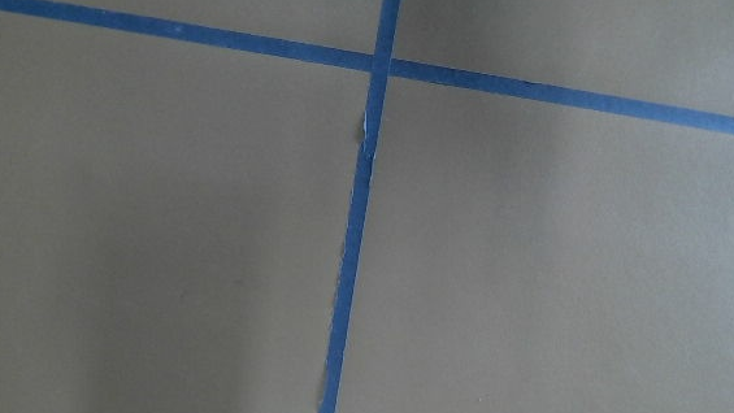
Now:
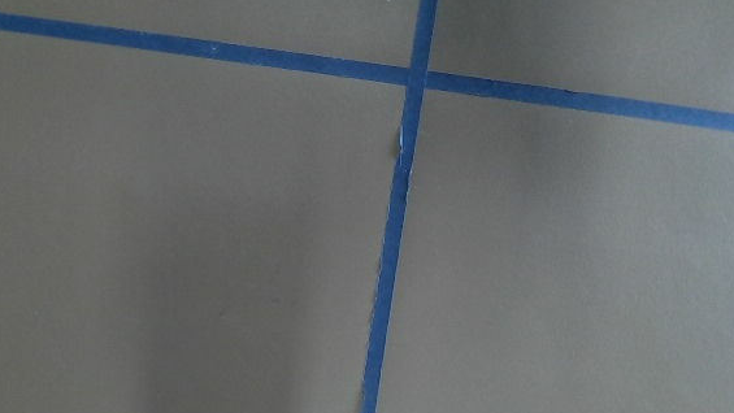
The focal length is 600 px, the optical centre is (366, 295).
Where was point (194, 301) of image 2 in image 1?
[156, 283]
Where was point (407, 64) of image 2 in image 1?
[371, 51]
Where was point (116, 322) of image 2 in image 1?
[76, 303]
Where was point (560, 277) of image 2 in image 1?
[517, 262]
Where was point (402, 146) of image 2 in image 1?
[366, 131]
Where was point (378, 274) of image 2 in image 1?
[342, 257]
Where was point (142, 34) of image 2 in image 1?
[104, 12]
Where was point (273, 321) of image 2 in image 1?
[237, 303]
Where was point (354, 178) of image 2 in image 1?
[318, 162]
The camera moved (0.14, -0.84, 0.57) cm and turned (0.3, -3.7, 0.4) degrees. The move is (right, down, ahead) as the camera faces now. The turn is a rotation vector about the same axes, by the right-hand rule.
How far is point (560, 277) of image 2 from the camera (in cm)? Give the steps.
In image 1: (517, 262)
Lens distortion: small
With the camera's turn undone = (517, 262) rotated by (-0.3, 3.7, -0.4) degrees = (559, 263)
Shift in y = 263 - 277 = -14 px
Pixels from centre = 263 - 295 = -32 px
Depth = (focal length * move down - pixels from centre * move ahead) / shift = (600 * (-0.84) - (-32) * 0.57) / (-14) = (-504 - (-18.24)) / (-14) = -485.76 / (-14) = 34.7 cm
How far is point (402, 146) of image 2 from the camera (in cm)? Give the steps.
In image 1: (366, 131)
Lens distortion: small
With the camera's turn undone = (366, 131) rotated by (-0.3, 3.7, -0.4) degrees = (404, 134)
Shift in y = 134 - 146 = -12 px
Pixels from centre = 134 - 295 = -161 px
Depth = (focal length * move down - pixels from centre * move ahead) / shift = (600 * (-0.84) - (-161) * 0.57) / (-12) = (-504 - (-91.77)) / (-12) = -412.23 / (-12) = 34.4 cm
